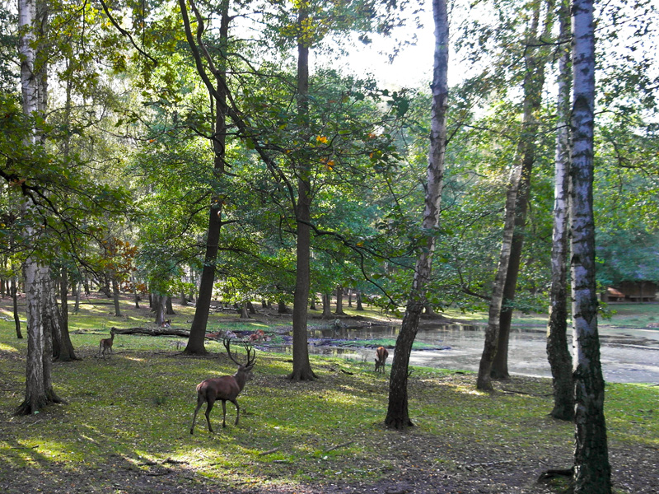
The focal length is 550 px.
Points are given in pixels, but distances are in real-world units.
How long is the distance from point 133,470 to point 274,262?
10.9 m

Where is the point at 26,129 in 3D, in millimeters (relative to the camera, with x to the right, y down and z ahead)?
(-3421, -1326, 6177)

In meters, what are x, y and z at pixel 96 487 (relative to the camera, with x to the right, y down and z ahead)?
(-2.55, 2.63, 5.99)

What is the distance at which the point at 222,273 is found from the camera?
56.8 feet

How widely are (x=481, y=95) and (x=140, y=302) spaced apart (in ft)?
139

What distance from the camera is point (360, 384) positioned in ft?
49.2

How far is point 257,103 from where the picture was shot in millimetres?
5405

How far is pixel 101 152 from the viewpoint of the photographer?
17.9 m

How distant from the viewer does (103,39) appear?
6.33 metres

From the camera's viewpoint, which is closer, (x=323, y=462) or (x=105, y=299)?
(x=323, y=462)

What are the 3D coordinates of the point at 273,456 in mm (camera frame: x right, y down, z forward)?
(-758, 2813, 7362)

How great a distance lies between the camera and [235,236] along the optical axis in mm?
17665

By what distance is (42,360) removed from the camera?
9.36 metres

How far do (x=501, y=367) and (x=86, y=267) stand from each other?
12.2m

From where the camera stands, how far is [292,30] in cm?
715

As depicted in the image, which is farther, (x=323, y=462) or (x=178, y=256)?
(x=178, y=256)

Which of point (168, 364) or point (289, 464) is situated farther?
point (168, 364)

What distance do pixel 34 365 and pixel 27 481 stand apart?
3.56 m

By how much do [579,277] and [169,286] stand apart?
15294 mm

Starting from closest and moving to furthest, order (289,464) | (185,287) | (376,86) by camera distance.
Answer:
1. (376,86)
2. (289,464)
3. (185,287)

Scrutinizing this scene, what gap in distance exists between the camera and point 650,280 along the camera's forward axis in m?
48.2

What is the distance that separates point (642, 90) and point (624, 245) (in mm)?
40910

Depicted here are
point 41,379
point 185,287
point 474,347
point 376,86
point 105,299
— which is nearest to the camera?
point 376,86
